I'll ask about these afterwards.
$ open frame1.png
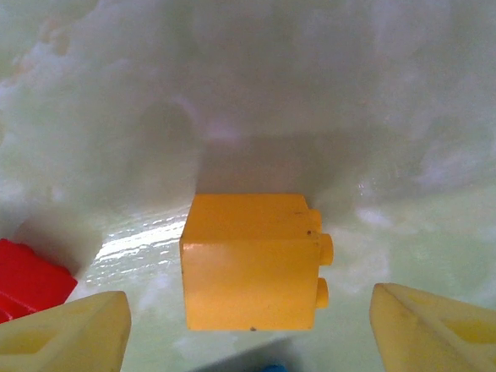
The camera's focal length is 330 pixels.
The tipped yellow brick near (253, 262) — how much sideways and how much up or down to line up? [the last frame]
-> Right by 1 mm, then up by 12 mm.
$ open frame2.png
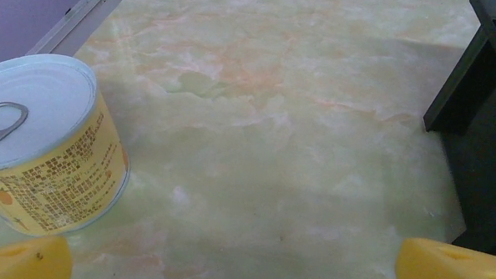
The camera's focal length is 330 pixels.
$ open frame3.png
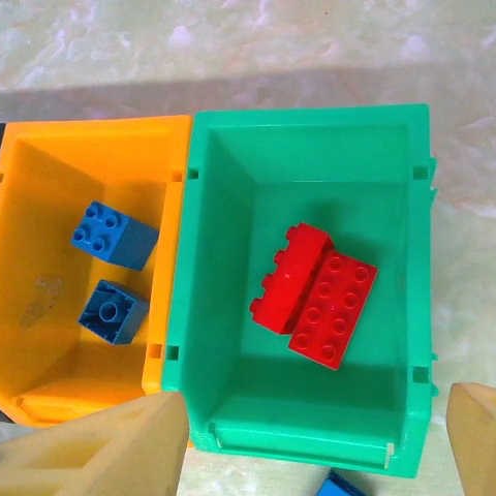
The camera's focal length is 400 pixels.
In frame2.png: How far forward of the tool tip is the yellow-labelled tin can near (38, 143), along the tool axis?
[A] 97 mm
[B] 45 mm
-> [B] 45 mm
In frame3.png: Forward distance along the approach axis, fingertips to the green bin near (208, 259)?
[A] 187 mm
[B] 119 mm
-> [B] 119 mm
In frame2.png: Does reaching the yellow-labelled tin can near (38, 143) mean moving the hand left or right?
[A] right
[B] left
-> [B] left
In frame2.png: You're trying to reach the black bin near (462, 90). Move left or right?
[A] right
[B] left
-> [A] right
